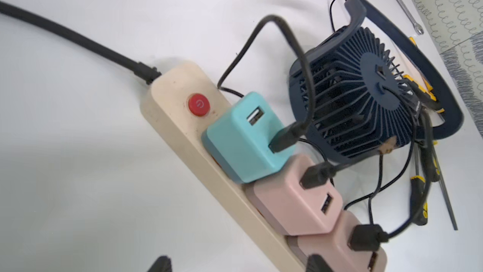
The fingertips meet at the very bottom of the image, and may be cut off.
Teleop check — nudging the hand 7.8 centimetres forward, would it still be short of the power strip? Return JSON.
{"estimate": true}
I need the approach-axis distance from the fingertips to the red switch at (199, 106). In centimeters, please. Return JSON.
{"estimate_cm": 10.3}
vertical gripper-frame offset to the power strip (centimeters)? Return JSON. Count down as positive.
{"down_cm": -2.3}
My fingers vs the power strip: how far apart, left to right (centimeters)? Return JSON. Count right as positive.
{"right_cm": -4.5}
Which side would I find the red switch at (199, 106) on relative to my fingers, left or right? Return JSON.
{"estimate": "left"}
